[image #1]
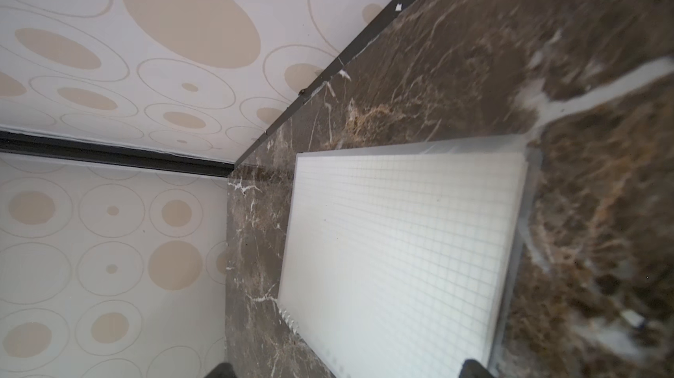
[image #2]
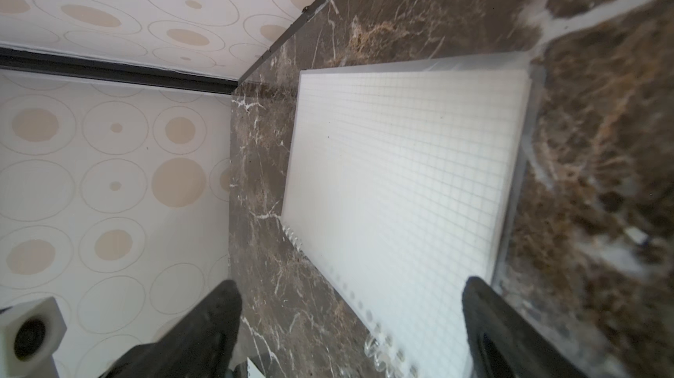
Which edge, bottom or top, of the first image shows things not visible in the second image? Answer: Top
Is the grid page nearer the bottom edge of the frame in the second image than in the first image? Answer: No
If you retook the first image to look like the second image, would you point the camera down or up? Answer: Down
